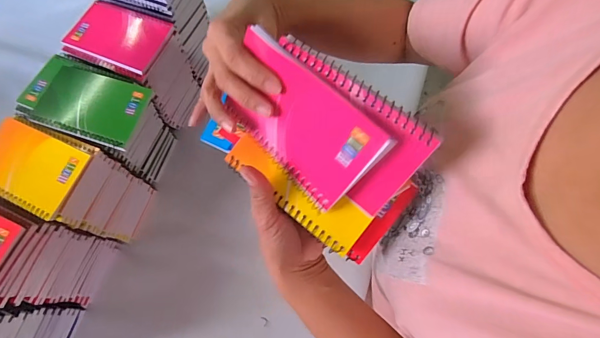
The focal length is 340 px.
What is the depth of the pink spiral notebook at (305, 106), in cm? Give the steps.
Endpoints: (245, 32), (376, 163)
True size ≈ 14.3 cm
Size in the image = sqrt((376 - 245)^2 + (163 - 32)^2) = 185 px
Depth = focal length * true size / size in the image = 340 * 14.3 / 185 = 26.3 cm
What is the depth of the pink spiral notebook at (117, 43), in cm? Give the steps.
Endpoints: (78, 20), (160, 51)
True size ≈ 11.9 cm
Size in the image = sqrt((160 - 78)^2 + (51 - 20)^2) = 88 px
Depth = focal length * true size / size in the image = 340 * 11.9 / 88 = 46.0 cm
